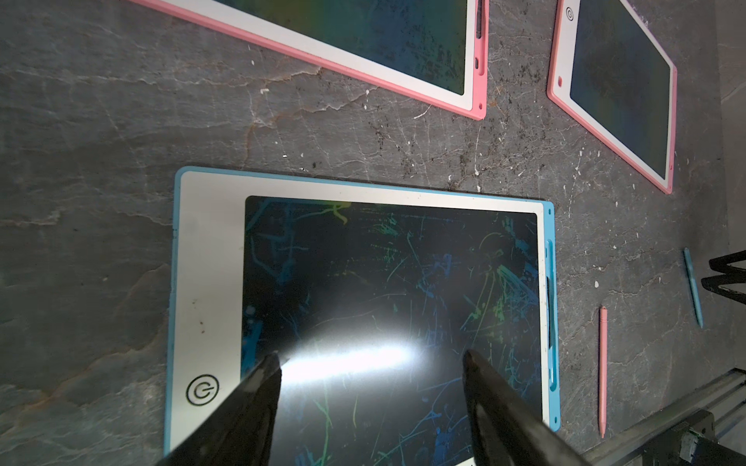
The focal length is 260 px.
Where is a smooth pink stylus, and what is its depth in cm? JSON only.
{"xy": [602, 314], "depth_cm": 27.0}
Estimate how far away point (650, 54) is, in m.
0.355
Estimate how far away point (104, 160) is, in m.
0.113
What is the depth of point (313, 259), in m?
0.146
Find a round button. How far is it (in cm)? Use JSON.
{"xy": [203, 387], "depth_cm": 12.1}
